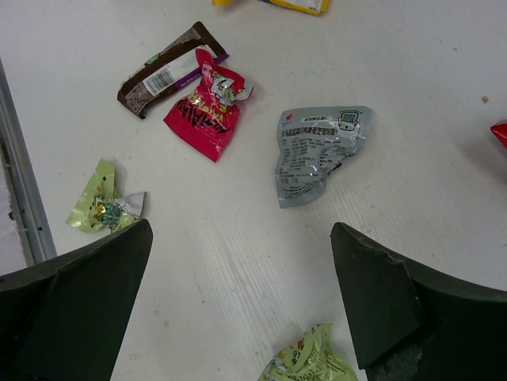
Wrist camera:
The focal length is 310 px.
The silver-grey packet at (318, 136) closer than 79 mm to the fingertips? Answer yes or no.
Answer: no
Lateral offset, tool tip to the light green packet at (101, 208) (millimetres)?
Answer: 157 mm to the left
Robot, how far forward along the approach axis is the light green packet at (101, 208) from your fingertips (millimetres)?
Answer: 114 mm
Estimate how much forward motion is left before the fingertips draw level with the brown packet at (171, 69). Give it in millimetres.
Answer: 242 mm
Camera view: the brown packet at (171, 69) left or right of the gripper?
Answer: left
